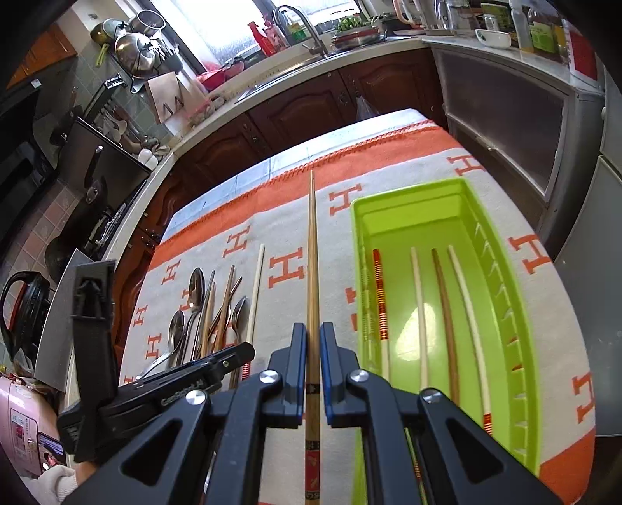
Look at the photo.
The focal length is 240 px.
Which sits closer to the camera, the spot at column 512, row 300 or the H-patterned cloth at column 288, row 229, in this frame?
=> The spot at column 512, row 300
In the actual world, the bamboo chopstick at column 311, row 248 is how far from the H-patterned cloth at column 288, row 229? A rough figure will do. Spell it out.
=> Six inches
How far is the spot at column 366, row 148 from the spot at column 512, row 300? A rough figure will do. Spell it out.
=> Twelve inches
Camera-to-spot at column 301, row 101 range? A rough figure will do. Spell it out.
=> Twenty-eight inches
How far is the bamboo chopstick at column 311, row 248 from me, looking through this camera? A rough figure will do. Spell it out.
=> Six inches
